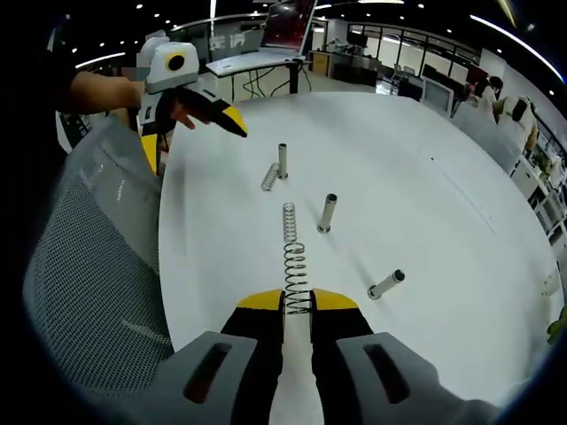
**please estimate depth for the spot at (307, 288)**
18.6 cm

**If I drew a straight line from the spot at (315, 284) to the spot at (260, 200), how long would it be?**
13.8 cm

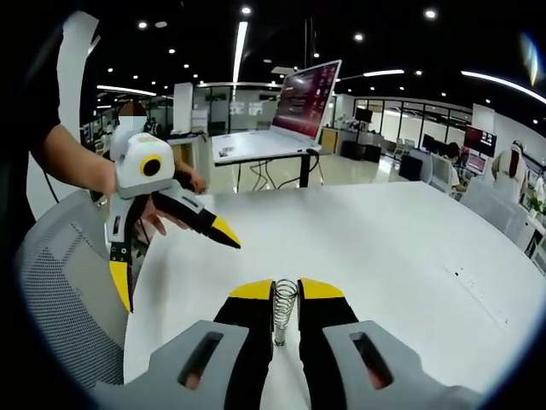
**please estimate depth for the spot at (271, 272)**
27.2 cm

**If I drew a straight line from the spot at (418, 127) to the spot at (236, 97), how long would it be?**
581.3 cm

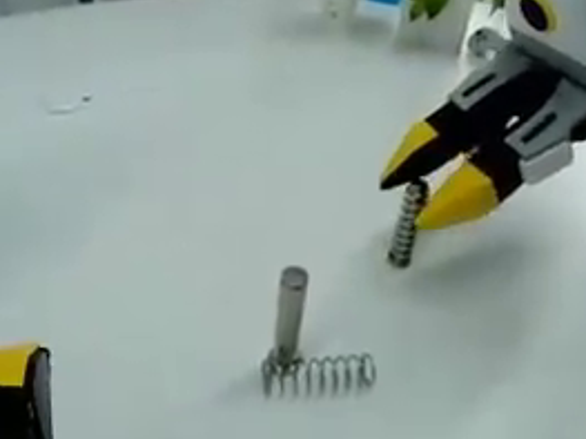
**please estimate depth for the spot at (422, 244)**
31.2 cm

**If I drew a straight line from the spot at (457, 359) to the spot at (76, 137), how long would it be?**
35.8 cm

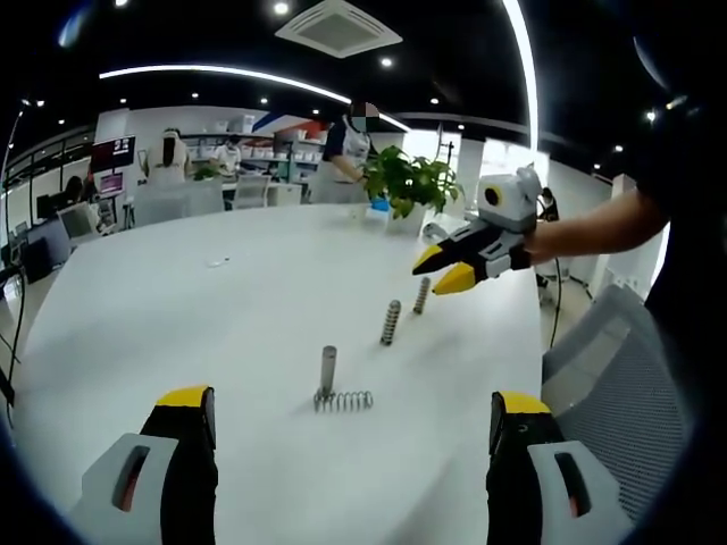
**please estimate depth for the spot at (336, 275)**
45.3 cm

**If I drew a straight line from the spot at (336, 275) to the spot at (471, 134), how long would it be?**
570.4 cm

